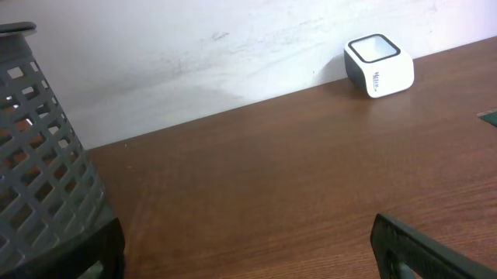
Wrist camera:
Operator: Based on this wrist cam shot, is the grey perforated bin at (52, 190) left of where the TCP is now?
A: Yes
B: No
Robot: A
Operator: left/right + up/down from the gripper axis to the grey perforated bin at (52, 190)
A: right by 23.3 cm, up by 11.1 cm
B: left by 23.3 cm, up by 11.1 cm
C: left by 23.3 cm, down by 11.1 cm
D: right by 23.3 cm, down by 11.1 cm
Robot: C
